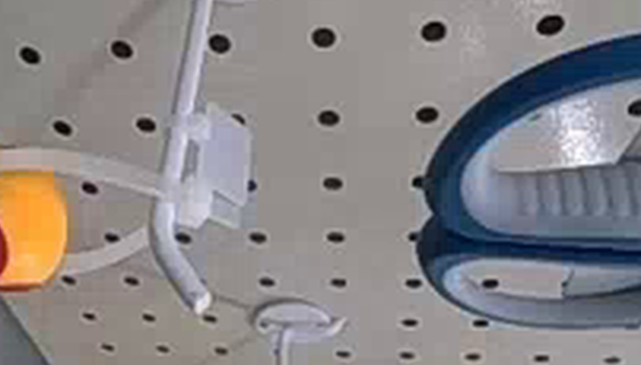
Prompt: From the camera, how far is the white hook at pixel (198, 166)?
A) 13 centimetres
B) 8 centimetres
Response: A

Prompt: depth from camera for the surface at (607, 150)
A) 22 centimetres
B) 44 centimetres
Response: A

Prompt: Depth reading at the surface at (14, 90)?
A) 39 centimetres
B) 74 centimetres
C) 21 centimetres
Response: C

